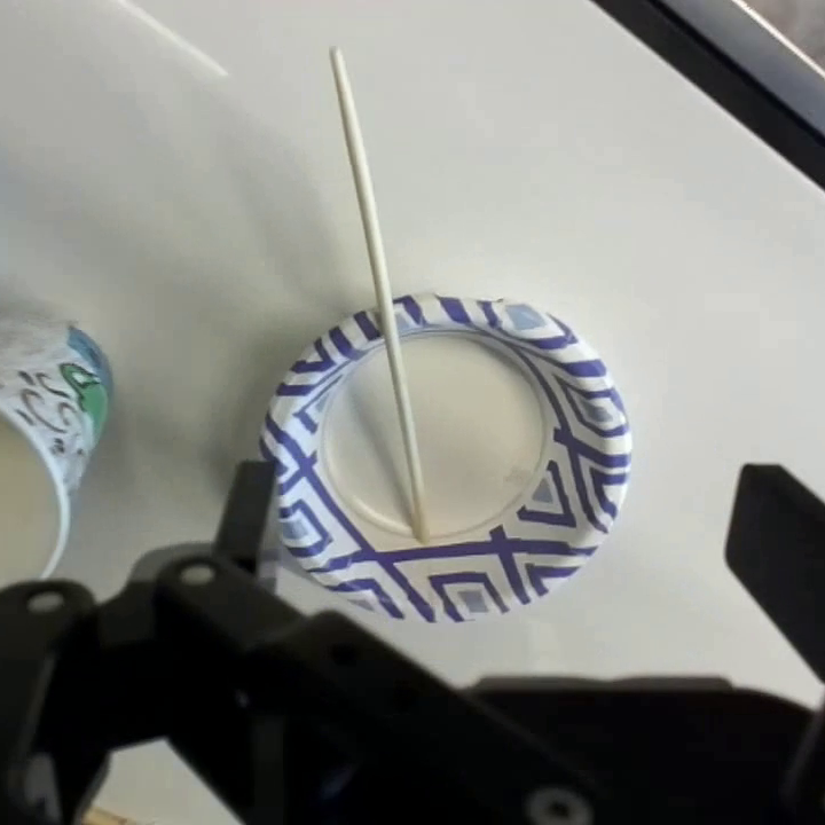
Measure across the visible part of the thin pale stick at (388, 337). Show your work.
Physical size ≈ 21.2 cm
Opposite edges: (339, 51), (424, 542)
Size in pixels = √((424 - 339)² + (542 - 51)²) = 498 px
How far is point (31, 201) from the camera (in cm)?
33.8
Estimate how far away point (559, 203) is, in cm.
33.2
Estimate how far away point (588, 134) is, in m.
0.321
